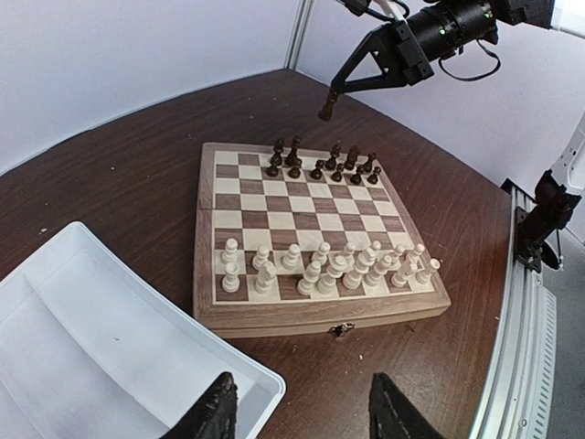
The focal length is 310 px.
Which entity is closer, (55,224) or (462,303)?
(55,224)

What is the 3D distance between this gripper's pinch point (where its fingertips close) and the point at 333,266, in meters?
0.187

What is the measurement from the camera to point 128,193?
0.361 m

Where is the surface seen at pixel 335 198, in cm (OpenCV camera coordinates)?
(4.6, -3.9, 40.8)

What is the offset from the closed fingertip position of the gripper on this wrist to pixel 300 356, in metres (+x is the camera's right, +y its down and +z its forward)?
(-0.002, 0.069, 0.185)

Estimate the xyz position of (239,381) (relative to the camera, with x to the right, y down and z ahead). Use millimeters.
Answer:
(-54, 135, 244)

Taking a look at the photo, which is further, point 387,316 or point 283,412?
point 387,316

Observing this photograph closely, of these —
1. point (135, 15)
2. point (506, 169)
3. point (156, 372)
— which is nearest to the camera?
point (156, 372)

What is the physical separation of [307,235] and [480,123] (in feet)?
1.970

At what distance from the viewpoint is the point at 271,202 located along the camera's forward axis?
14.72 inches

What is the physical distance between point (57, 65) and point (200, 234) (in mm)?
384

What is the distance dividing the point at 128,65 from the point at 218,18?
23.1 centimetres

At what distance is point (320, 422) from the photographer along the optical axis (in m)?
0.237

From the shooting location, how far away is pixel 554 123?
53.9 cm

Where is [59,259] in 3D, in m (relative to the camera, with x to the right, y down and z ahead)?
(-0.257, 0.033, 0.259)

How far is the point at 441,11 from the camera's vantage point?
244 mm

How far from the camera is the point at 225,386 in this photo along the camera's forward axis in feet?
0.267

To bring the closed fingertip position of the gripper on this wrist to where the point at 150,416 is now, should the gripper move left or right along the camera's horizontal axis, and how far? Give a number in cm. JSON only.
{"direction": "left", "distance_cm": 12.6}

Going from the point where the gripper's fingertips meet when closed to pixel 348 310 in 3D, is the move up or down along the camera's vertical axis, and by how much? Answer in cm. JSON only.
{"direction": "down", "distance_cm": 2.9}

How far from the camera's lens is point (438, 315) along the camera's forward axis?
343 mm

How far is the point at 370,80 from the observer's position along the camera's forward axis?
0.305 metres

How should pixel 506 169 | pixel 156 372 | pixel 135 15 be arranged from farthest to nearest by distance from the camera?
pixel 506 169, pixel 135 15, pixel 156 372

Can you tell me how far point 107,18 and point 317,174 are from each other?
0.441 metres

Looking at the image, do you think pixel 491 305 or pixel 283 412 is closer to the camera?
pixel 283 412

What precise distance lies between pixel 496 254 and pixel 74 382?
0.606 meters

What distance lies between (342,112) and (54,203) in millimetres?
595

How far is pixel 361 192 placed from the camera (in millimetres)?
432
